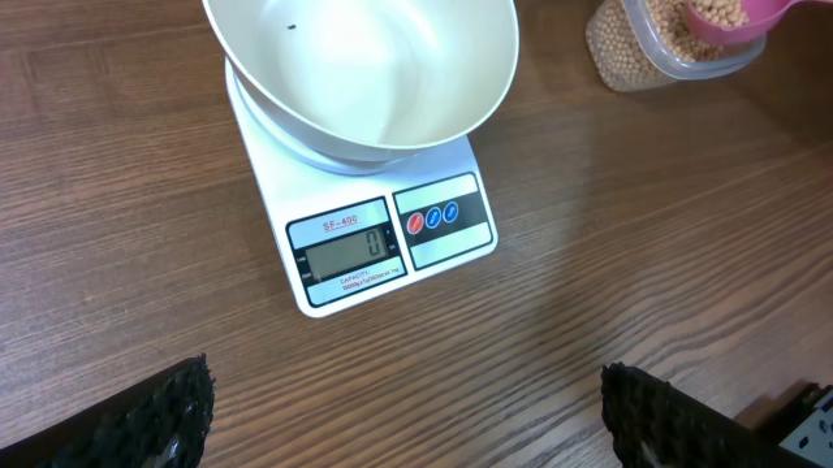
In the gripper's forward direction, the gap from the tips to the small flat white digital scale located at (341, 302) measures 15 cm.
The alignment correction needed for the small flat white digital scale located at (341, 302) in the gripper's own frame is 5 cm left and 8 cm down.
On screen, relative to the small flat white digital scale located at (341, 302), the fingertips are lower.
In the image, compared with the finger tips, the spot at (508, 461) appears lower.
